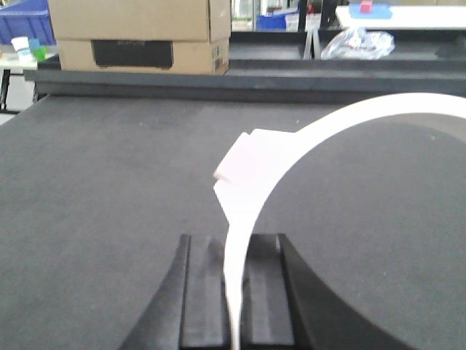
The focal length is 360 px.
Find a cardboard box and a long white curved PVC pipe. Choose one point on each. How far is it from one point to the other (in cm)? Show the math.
Cardboard box: at (180, 57), depth ≈ 102.0 cm
Long white curved PVC pipe: at (259, 158), depth ≈ 18.9 cm
Gap in the image plane ≈ 33.5 cm
Depth gap = 102.0 - 18.9 = 83.1 cm
Straight-line distance = sqrt(gap in the image plane^2 + depth gap^2) = sqrt(33.5^2 + 83.1^2) = 89.6 cm
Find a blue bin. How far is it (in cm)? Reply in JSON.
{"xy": [25, 18], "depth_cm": 163.6}
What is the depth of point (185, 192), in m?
0.68
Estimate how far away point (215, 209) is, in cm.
63.0
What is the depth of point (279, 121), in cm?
91.3
